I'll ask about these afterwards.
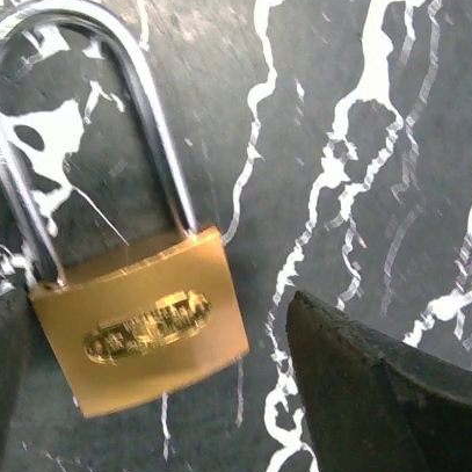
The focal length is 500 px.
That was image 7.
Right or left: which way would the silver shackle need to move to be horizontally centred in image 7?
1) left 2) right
2)
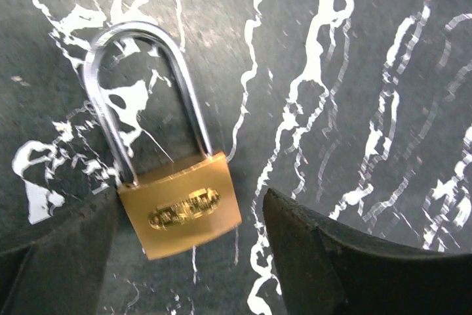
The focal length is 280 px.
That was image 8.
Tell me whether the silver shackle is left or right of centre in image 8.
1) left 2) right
1)
